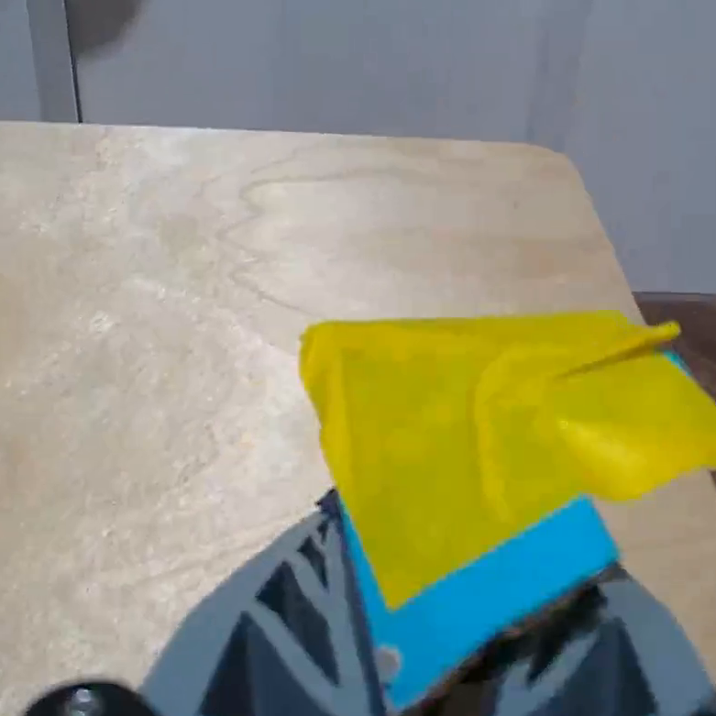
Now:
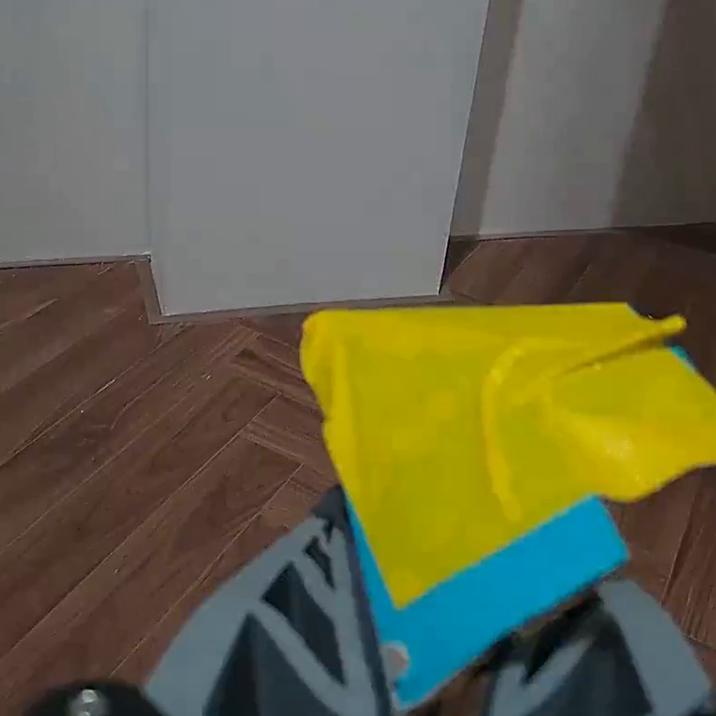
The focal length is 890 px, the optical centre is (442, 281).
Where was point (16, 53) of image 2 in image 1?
[430, 34]
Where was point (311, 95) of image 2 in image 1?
[708, 95]
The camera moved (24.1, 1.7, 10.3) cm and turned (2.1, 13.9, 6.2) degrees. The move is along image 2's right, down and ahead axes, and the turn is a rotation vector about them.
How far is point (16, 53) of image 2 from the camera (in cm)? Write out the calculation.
Match in image 1: (430, 34)
Lens distortion: too large to triangulate
Estimated depth ≈ 133.4 cm
